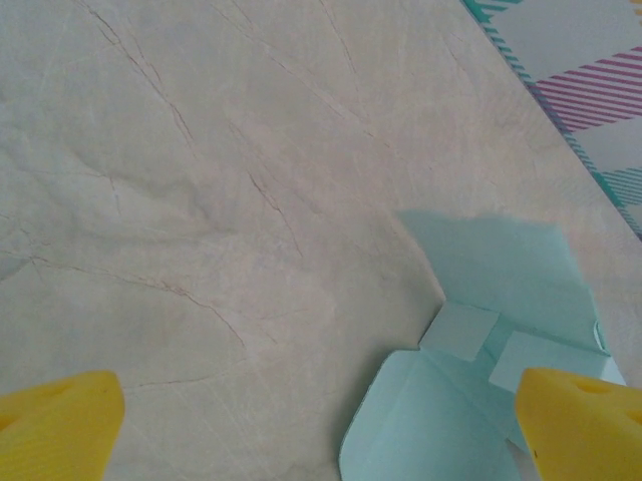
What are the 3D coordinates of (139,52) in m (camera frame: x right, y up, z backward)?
(-0.074, 0.080, -0.164)

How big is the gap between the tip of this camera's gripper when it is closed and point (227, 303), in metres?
0.10

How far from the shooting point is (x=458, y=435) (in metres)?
0.29

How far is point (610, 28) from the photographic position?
308 millimetres

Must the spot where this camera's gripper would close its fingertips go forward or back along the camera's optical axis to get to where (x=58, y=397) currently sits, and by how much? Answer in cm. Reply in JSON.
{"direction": "back", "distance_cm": 1.7}

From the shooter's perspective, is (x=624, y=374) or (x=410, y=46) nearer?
(x=410, y=46)

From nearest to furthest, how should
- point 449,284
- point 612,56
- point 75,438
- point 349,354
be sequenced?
point 75,438, point 349,354, point 449,284, point 612,56

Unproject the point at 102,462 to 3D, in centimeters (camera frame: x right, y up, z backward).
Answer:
(-4.7, -4.9, -8.6)

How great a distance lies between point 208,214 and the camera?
18.1 centimetres

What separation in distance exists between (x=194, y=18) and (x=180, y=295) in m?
0.12

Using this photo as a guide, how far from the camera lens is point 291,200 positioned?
0.678 ft

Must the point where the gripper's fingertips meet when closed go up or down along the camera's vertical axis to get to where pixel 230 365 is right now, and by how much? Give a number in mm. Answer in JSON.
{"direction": "down", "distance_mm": 23}

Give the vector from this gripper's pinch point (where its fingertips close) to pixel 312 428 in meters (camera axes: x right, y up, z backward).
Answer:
(-0.002, -0.066, -0.120)

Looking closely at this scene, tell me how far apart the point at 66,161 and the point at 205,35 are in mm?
84

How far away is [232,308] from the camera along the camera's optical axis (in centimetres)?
18.7

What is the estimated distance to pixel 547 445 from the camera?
0.270 feet

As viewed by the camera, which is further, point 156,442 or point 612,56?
point 612,56

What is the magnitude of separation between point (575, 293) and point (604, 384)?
118 mm

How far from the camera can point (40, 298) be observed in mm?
144

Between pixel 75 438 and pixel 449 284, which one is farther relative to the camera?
pixel 449 284

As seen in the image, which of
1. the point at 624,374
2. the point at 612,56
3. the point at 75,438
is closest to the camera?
the point at 75,438

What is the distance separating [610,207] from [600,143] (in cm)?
8.9

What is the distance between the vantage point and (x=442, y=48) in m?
0.28

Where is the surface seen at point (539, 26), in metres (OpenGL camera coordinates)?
(0.186, 0.179, -0.324)

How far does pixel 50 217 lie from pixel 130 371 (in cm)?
6.8

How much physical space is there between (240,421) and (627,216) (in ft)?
1.93

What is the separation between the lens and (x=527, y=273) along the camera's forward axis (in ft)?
0.64
